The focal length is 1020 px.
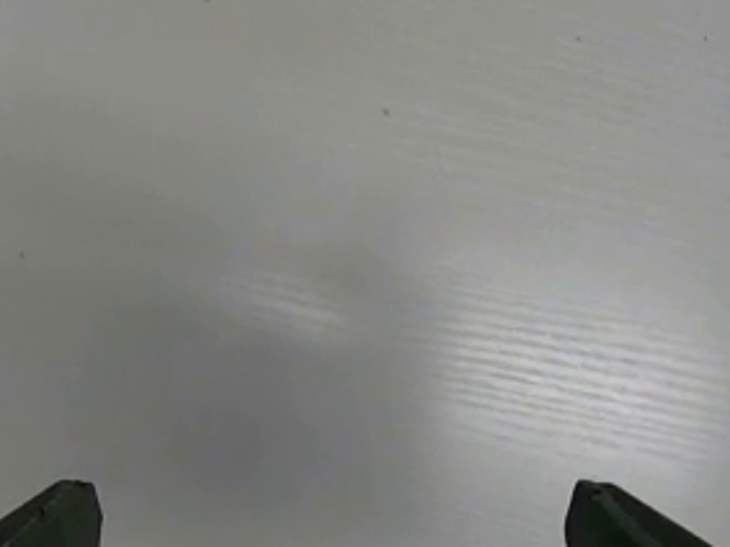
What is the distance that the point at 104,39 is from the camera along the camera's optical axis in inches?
14.27

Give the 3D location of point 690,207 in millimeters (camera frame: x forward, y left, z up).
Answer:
(363, -115, 23)

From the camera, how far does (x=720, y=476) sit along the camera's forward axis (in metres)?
0.361

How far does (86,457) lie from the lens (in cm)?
35.9

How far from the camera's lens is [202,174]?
362 millimetres

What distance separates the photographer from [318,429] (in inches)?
14.16

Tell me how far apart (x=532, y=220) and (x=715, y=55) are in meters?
0.086

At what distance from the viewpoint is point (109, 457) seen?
0.359 meters

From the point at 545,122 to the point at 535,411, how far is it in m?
0.102

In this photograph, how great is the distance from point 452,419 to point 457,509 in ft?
0.107

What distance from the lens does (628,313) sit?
1.187 ft

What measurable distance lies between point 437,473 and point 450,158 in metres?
0.112

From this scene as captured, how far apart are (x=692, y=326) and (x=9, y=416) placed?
246 millimetres

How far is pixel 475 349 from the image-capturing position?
0.361 metres

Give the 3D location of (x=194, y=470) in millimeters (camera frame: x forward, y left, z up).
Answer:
(359, 61, -71)

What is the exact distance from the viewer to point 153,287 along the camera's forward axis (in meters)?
0.360

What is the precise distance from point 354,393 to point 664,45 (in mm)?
164

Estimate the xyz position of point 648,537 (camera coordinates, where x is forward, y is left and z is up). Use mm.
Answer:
(113, -32, -30)
